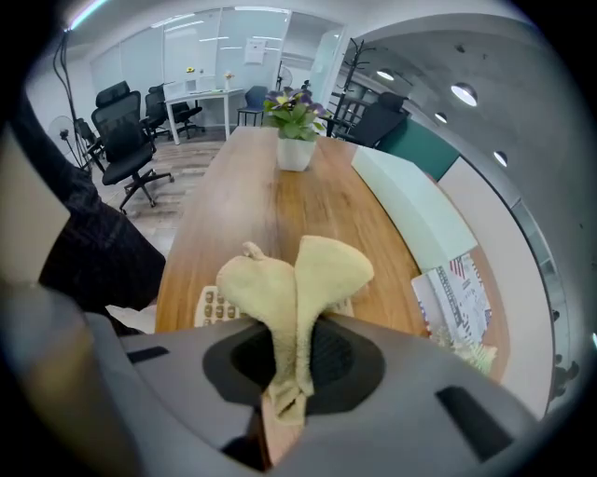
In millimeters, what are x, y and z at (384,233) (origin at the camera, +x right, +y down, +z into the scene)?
(155, -9, 235)

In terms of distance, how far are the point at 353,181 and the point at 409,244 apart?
0.19 meters

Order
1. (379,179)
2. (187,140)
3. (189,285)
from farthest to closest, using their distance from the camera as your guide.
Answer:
(187,140)
(379,179)
(189,285)

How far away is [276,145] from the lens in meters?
0.34

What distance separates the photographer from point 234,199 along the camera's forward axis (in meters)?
0.21

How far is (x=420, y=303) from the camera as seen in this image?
0.17m

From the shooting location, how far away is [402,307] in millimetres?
163

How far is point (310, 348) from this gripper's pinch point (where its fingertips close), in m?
0.04

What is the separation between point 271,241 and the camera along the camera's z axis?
181 mm

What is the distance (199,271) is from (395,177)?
1.269 feet

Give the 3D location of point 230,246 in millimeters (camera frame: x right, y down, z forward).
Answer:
(-86, 10, 165)

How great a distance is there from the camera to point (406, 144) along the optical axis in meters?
0.80

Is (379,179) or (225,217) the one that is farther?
(379,179)

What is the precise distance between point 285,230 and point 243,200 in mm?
85

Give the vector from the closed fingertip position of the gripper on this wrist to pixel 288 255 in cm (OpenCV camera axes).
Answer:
(-0.7, -3.1, 6.8)

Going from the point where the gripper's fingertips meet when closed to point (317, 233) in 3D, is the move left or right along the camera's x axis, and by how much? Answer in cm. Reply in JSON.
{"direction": "right", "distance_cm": 3.3}

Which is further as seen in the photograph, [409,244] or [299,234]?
[409,244]

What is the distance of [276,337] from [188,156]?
2.17 m

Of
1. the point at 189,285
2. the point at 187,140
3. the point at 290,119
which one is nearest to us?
the point at 189,285

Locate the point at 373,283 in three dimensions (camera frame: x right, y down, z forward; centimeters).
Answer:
(10.2, 6.2, 17.7)

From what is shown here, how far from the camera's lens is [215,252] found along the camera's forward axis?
6.18 inches

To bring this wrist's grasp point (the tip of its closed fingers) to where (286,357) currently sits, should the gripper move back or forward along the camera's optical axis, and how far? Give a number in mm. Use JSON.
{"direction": "back", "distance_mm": 25}

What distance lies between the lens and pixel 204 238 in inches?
6.41

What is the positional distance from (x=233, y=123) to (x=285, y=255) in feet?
9.67

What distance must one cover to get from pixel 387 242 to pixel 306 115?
25.1cm

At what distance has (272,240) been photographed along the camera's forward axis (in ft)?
0.60

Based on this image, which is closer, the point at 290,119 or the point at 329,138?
the point at 290,119
